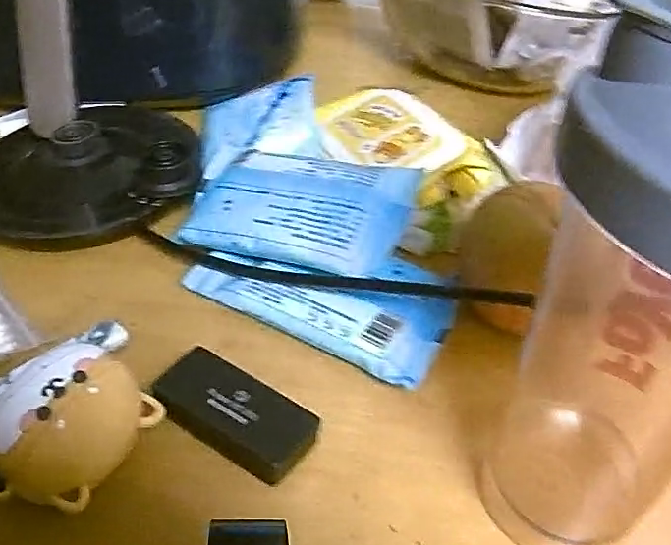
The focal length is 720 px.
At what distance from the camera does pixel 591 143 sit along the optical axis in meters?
0.18

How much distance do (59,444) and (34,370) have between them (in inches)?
1.39

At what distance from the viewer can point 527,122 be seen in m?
0.47

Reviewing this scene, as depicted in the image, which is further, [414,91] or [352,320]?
[414,91]

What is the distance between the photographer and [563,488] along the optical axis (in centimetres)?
25.5

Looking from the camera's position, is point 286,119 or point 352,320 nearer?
point 352,320

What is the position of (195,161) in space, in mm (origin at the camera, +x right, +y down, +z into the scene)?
(-81, -68, 431)

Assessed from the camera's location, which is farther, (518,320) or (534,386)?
(518,320)

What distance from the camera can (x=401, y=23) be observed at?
578mm

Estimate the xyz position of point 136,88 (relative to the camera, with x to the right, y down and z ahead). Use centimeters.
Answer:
(-13.9, -13.8, 51.3)

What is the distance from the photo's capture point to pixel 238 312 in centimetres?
37.1

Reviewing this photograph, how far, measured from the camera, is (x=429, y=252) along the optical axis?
41.6 cm

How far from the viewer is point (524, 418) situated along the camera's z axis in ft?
0.85

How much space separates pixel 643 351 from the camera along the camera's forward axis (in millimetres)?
202

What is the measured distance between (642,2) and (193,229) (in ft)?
0.89

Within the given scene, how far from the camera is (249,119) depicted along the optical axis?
47.5 centimetres

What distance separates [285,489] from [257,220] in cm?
14.5

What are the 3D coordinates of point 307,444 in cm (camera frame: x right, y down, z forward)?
(-1.2, 7.1, 30.1)

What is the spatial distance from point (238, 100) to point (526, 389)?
0.33 metres

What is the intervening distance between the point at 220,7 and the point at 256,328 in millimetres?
252

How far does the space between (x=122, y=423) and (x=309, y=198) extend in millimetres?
156

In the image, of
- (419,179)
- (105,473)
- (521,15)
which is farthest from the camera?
(521,15)

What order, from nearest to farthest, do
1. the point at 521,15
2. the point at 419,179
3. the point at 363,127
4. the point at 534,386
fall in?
1. the point at 534,386
2. the point at 419,179
3. the point at 363,127
4. the point at 521,15
